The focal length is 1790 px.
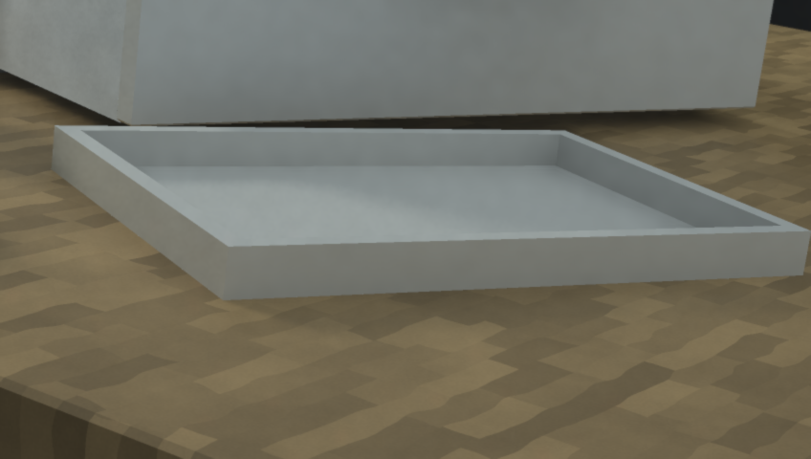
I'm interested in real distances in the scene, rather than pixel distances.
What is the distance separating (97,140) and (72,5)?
0.359 ft

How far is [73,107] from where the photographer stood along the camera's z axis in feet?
2.64

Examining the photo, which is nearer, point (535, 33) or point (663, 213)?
point (663, 213)

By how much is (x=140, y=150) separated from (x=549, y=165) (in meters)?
0.19

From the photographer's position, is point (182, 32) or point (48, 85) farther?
point (48, 85)

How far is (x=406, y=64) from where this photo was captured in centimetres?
81.8

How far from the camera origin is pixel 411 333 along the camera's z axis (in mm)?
544

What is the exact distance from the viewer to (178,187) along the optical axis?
672mm

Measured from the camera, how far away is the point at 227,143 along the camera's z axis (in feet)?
2.34

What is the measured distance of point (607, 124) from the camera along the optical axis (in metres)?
0.93

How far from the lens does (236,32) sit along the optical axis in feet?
2.48

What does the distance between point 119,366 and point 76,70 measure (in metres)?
0.32

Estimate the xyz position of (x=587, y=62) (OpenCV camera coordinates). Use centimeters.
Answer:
(9.0, -8.3, 88.9)

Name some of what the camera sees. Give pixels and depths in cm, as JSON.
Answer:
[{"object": "tray", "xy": [410, 201], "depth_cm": 69.7}]

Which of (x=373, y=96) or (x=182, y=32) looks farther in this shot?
(x=373, y=96)

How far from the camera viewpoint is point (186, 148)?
0.70m

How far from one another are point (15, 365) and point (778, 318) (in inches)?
10.51

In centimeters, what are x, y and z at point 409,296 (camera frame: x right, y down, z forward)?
(0.1, 2.2, 58.1)
